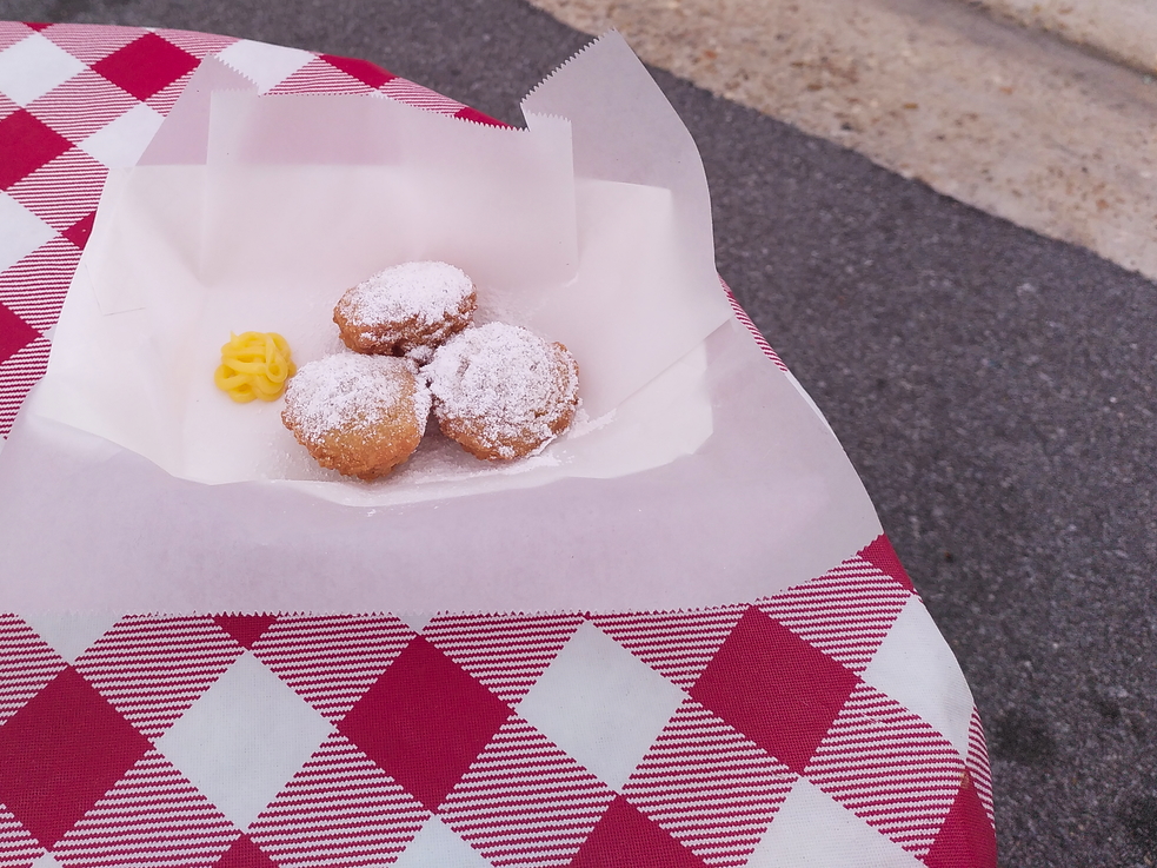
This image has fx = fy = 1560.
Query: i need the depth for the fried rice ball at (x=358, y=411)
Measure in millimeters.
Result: The camera is 523 millimeters from the fried rice ball at (x=358, y=411).
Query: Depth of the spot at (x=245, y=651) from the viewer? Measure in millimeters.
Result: Close to 505 millimeters.
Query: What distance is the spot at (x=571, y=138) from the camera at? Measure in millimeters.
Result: Approximately 535 millimeters.
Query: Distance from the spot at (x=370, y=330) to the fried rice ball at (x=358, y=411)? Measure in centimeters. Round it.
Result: Roughly 4 centimeters in a straight line.
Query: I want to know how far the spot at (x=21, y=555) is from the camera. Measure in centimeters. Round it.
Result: It's about 45 centimeters away.
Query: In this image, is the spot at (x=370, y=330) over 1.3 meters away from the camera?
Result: no
